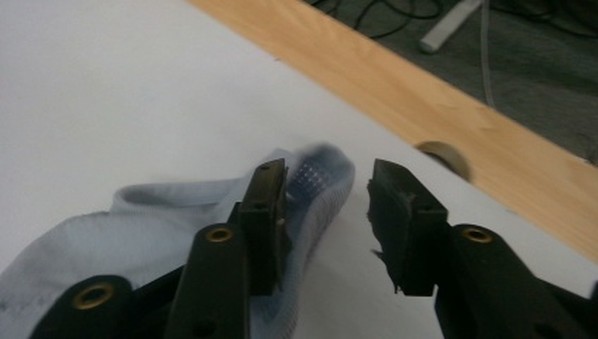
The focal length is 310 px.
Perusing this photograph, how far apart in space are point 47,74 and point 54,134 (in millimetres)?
58

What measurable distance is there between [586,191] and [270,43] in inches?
11.43

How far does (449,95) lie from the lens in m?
0.276

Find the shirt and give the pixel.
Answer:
(212,205)

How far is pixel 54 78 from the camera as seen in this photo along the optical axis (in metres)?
0.226

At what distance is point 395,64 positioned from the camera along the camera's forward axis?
28.9cm

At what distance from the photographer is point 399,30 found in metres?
1.261

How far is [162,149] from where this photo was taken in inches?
8.09

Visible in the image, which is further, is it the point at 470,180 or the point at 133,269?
the point at 470,180

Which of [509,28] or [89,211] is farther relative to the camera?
[509,28]

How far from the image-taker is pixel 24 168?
0.192 meters

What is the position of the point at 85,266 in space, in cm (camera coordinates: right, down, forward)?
(-8.7, 4.0, 12.4)

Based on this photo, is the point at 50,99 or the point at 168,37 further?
the point at 168,37

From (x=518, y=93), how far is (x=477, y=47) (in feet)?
0.846

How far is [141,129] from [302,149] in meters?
0.112

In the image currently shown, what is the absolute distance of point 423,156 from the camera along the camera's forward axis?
0.724 feet

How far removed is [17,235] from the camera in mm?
173

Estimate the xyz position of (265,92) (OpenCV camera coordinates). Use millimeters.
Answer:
(-25, -59, 235)
